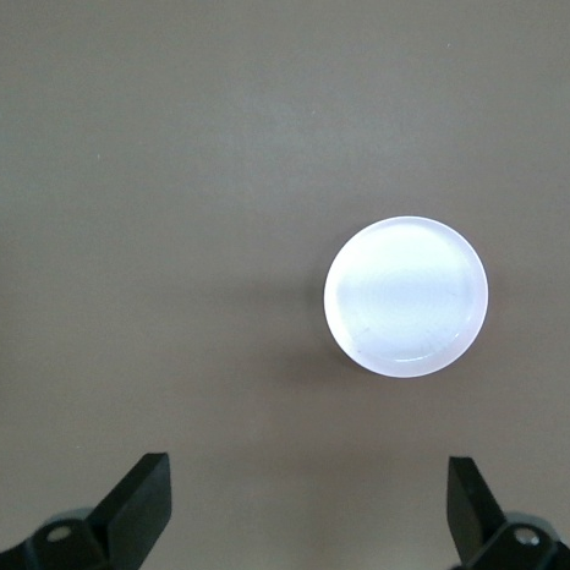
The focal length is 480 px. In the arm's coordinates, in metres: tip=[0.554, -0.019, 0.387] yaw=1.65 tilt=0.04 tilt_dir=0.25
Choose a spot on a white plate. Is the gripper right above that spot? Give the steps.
White plate: at (406, 296)
Going straight down, the gripper lands at: (329, 296)
Gap right in the picture ≈ 0.089 m
Gap up in the picture ≈ -0.003 m
Picture right, in the arm's axes = (cos(yaw), sin(yaw)) = (cos(1.65), sin(1.65)) = (-0.079, 0.997)
Picture up, in the arm's axes = (-sin(yaw), cos(yaw)) = (-0.997, -0.079)
Move = gap right × picture right + gap up × picture up = 0.089 × (-0.079, 0.997) + (-0.003) × (-0.997, -0.079) = (-0.004, 0.089) m
Target = tip + move = (0.554, -0.019) + (-0.004, 0.089) = (0.550, 0.070) m
Length of the move = √((-0.004)² + 0.089²) = 0.089 m
Lined up (within 0.02 m)? 0.089 ≥ 0.02, so no
